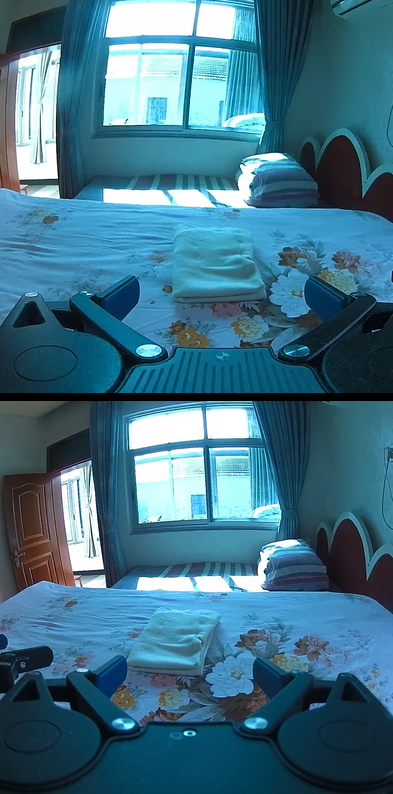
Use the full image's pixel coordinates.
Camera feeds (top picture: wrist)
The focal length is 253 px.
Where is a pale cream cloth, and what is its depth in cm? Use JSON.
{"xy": [215, 263], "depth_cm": 55.1}
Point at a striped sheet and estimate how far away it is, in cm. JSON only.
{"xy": [169, 187], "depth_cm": 198.7}
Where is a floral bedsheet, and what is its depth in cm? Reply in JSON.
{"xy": [54, 247], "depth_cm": 54.7}
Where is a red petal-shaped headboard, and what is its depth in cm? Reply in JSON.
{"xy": [354, 173], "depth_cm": 149.1}
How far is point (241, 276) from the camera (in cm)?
51.9
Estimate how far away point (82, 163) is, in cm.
203.4
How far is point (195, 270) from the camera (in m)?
0.525
